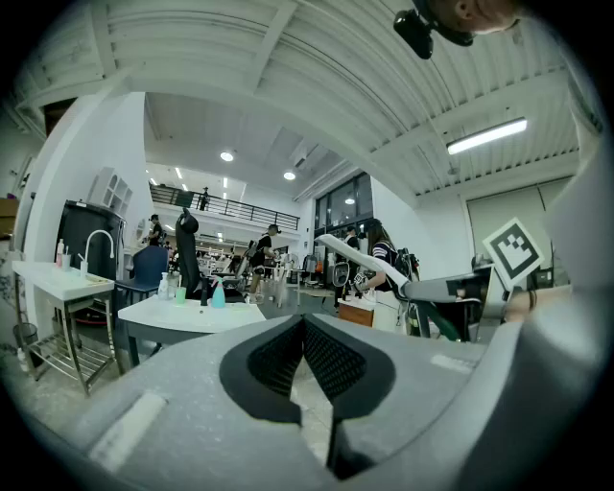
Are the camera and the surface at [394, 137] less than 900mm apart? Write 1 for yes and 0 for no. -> 0
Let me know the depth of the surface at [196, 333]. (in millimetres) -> About 513mm.
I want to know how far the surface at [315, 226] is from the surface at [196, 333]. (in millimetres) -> About 6432mm.
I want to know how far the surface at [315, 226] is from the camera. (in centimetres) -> About 674.8cm.
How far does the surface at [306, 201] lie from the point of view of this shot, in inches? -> About 281.6in.
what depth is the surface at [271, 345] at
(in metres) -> About 0.068m.
